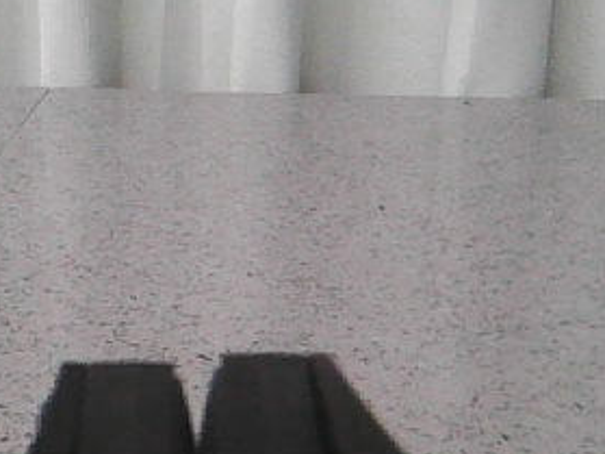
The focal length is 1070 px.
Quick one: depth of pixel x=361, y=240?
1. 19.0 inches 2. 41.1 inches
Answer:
1
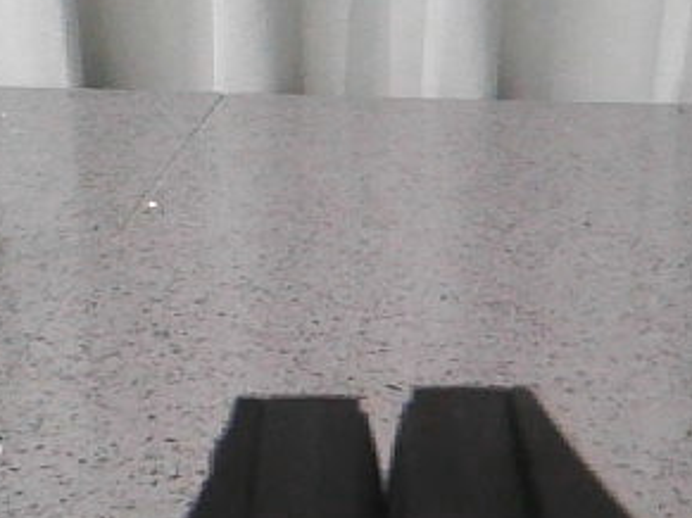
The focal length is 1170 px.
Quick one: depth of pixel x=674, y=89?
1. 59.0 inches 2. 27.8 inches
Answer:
2
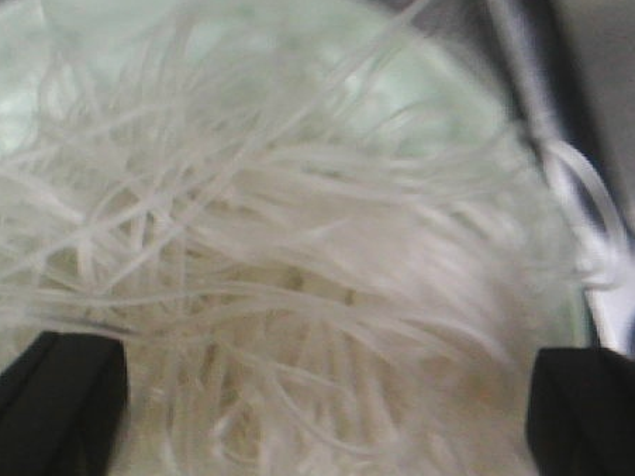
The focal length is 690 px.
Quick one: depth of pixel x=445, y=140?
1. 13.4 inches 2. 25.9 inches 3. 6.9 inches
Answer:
3
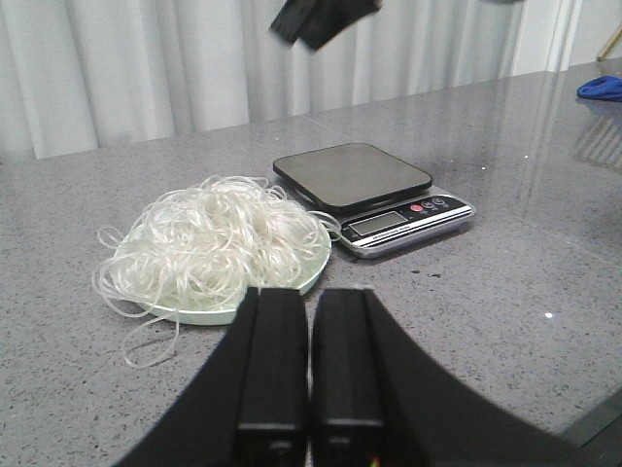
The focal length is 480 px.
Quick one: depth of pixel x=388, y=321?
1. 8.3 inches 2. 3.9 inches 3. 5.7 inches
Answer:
2
